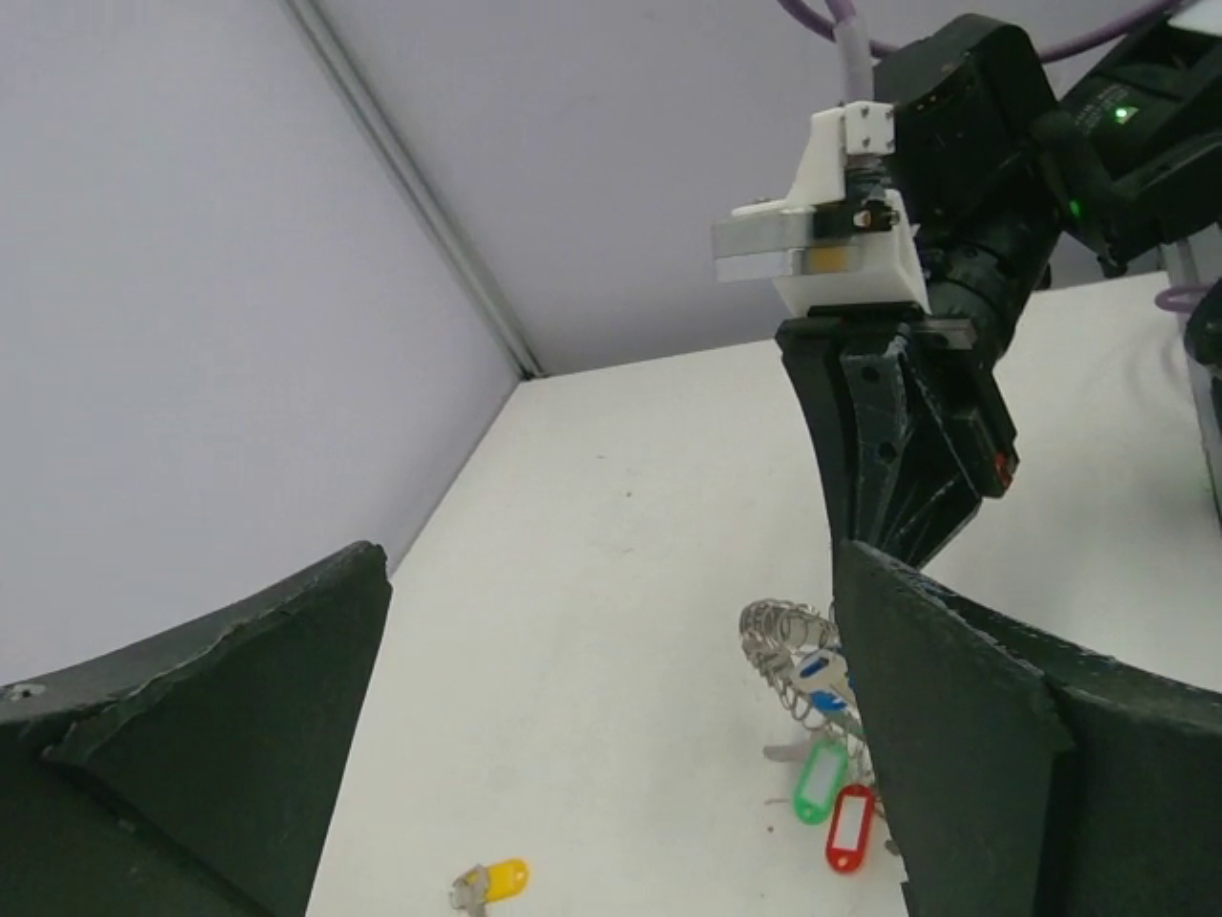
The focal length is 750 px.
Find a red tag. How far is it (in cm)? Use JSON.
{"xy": [854, 803], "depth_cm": 41.8}
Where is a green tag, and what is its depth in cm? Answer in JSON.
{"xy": [825, 768], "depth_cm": 44.1}
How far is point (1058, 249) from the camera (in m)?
0.670
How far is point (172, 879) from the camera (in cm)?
7.8
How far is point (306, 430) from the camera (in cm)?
74.2
